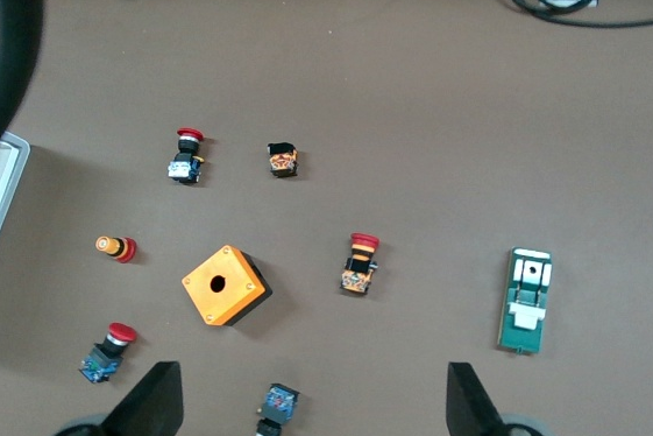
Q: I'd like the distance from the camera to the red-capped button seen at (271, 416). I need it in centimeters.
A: around 55.2 cm
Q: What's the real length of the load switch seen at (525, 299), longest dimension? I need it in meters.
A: around 0.120 m
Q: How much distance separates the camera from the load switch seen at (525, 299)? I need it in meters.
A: around 0.525 m
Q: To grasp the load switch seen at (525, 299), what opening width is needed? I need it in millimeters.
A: around 46 mm
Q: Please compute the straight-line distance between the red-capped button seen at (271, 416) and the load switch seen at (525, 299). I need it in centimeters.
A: around 33.7 cm
